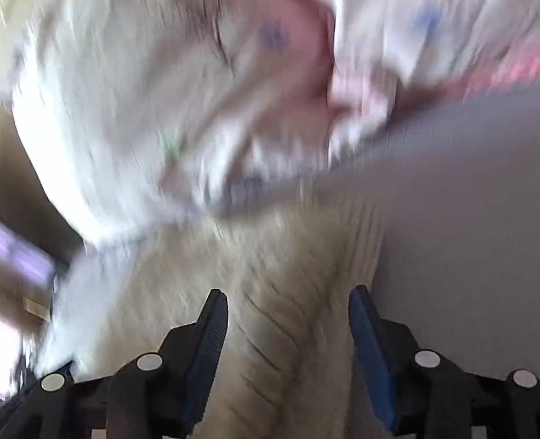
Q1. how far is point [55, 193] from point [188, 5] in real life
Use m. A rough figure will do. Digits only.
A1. 0.35

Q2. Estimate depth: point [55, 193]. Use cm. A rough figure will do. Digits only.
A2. 44

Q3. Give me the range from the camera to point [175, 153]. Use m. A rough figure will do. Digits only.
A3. 0.31

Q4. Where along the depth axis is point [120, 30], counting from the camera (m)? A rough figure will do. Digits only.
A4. 0.26

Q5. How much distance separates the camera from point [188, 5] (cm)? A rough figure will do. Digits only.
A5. 24

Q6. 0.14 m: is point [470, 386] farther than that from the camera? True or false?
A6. False

